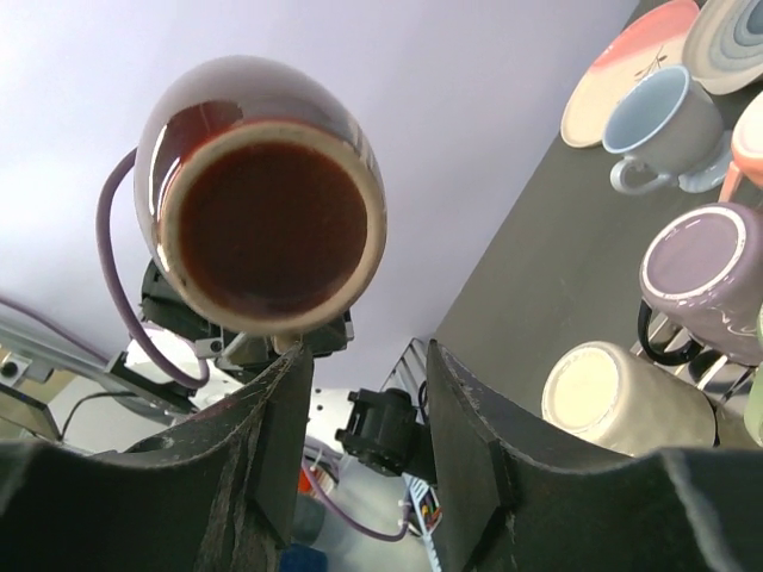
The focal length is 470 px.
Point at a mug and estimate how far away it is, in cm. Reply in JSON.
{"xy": [665, 125], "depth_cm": 38.2}
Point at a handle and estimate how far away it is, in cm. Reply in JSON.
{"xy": [628, 163], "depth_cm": 41.7}
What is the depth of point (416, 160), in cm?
76.9
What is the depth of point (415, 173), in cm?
77.5
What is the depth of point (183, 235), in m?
0.08
